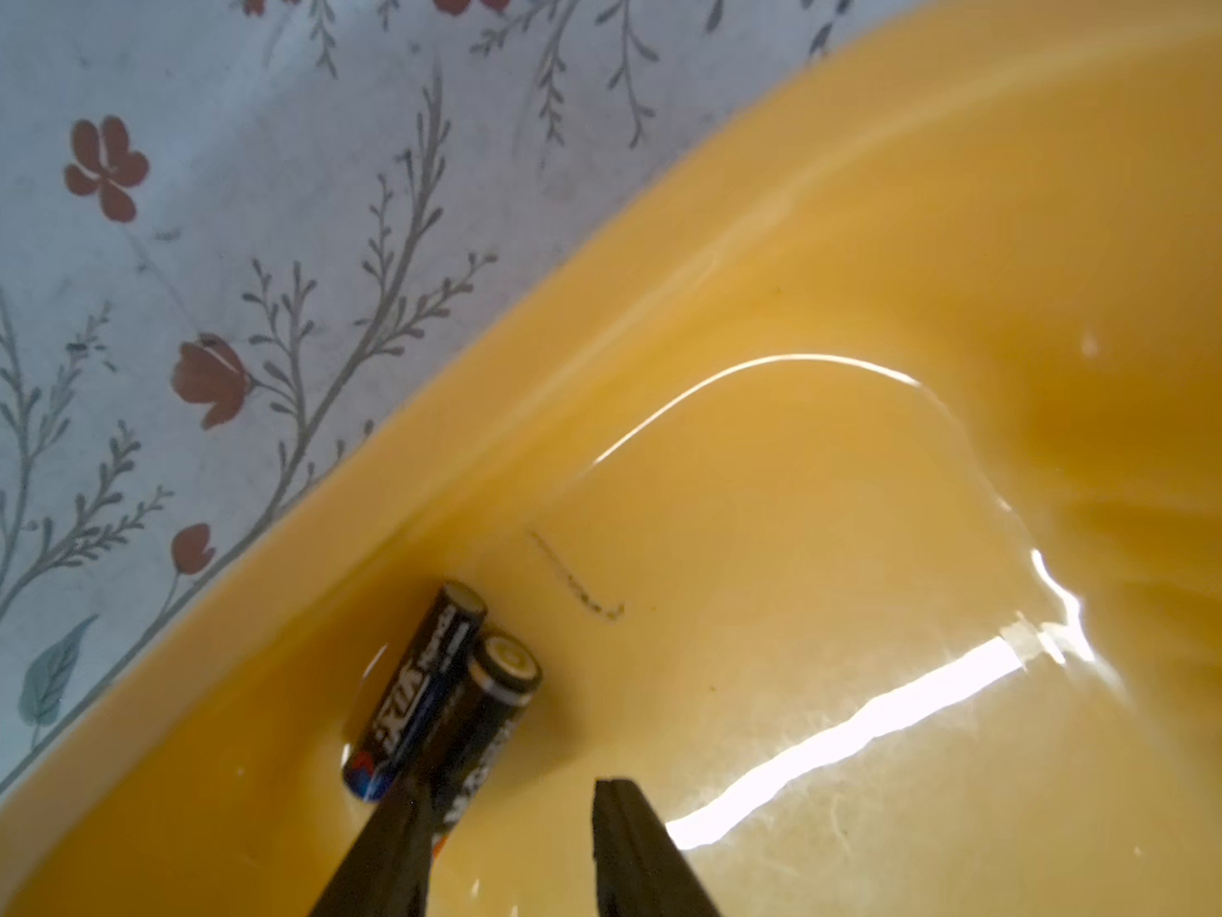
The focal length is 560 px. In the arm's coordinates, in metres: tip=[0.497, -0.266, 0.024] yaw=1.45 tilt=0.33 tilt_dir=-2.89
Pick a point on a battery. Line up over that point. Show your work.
Battery: pixel (428, 674)
Going straight down, the gripper lands at: (540, 745)
Error right in the image ≈ -0.020 m
Error up in the image ≈ 0.018 m
Image right, in the arm's axes = (cos(yaw), sin(yaw)) = (cos(1.45), sin(1.45)) = (0.121, 0.993)
Image up, in the arm's axes = (-sin(yaw), cos(yaw)) = (-0.993, 0.121)
Move = error right × image right + error up × image up = -0.020 × (0.121, 0.993) + 0.018 × (-0.993, 0.121) = (-0.020, -0.018) m
New position = tip + move = (0.497, -0.266) + (-0.020, -0.018) = (0.477, -0.284) m
Length of the move = √((-0.020)² + (-0.018)²) = 0.027 m
Lined up before the move (within 0.02 m)? 0.027 ≥ 0.02, so no
